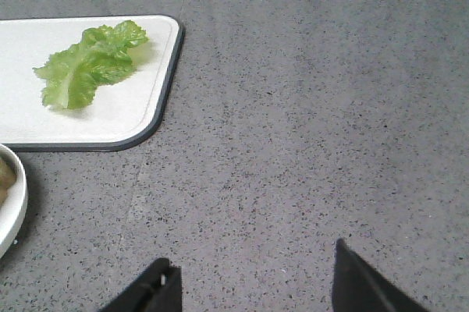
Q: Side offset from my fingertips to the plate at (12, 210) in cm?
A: 20.4 left
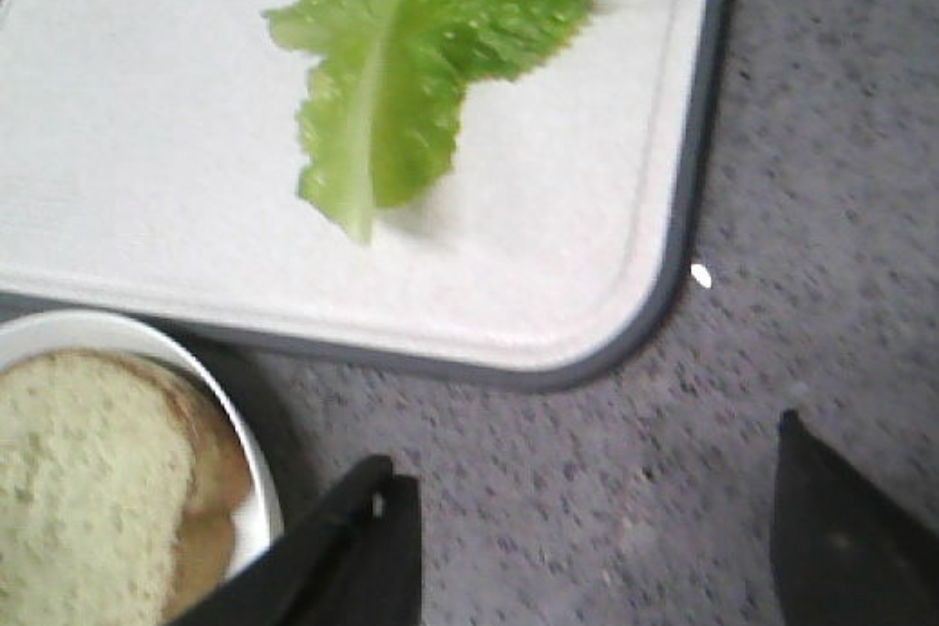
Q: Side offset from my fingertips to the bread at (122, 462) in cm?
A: 13.3 left
